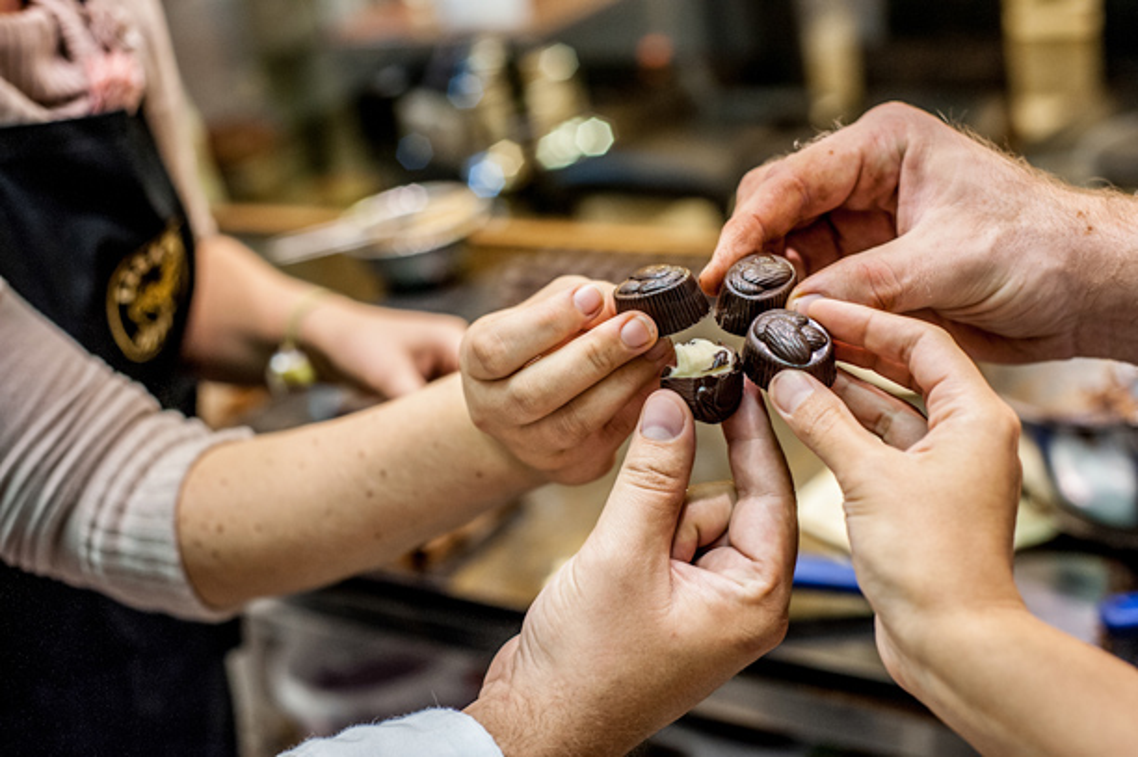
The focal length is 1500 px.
The chocolate truffle near (x=787, y=348) is at a depth of 474 mm.
From the camera's viewpoint, the closer of the spot at (x=125, y=199) and the round chocolate praline near (x=662, y=296) is the round chocolate praline near (x=662, y=296).
The spot at (x=711, y=356) sits deeper in the scene than the spot at (x=964, y=471), by 81 mm.
The spot at (x=138, y=521) lies at roughly 545 mm from the camera.
